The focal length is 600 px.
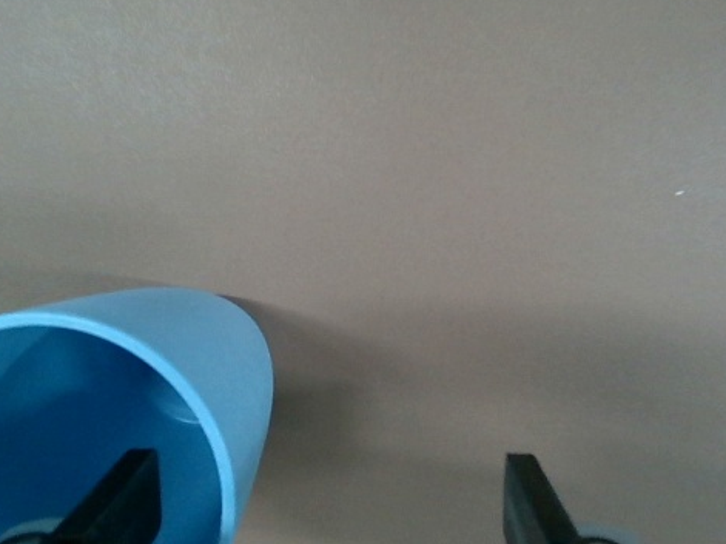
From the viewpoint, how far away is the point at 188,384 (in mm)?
126

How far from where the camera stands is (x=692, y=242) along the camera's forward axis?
8.61 inches

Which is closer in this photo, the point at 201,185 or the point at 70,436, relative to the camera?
the point at 70,436

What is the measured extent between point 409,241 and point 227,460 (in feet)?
0.384

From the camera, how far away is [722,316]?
0.222m

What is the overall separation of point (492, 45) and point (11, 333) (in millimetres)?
177

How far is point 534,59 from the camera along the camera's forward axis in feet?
0.693

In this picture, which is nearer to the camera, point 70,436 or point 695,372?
point 70,436

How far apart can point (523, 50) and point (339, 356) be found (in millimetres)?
132

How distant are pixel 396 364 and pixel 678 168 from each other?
128 mm

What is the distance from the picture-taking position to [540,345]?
226mm

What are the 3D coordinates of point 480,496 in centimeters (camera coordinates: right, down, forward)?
(4.6, 8.8, 23.5)

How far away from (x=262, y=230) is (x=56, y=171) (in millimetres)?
80

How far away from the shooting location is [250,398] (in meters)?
0.164

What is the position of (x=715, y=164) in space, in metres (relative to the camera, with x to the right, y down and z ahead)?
(0.130, -0.040, 0.214)

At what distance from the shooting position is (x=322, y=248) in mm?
224

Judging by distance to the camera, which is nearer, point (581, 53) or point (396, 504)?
point (581, 53)

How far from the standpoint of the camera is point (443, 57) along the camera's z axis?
0.212 metres

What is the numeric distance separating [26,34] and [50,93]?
0.022 metres

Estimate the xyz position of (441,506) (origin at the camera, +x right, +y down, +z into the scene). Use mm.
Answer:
(31, 92, 236)

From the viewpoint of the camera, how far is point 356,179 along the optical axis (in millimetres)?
220
